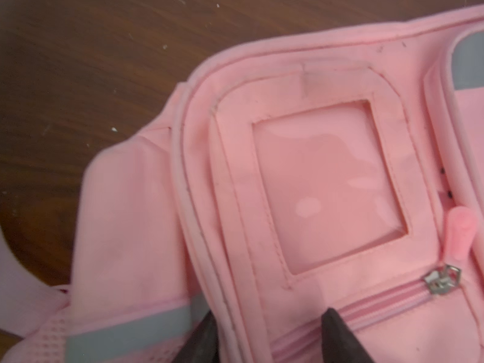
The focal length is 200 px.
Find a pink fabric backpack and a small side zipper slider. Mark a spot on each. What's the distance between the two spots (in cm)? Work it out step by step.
Pink fabric backpack: pixel (343, 154), depth: about 11.3 cm
Small side zipper slider: pixel (443, 280), depth: about 10.9 cm
Offset across the image: about 8.2 cm
Depth offset = 11.3 - 10.9 = 0.4 cm
Total distance = sqrt(offset across the image^2 + depth offset^2) = sqrt(8.2^2 + 0.4^2) = 8.2 cm
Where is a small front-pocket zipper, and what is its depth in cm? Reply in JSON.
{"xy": [459, 235], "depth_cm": 10.9}
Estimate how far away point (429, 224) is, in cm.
11.2
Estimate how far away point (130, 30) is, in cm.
14.4
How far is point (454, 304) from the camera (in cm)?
11.0
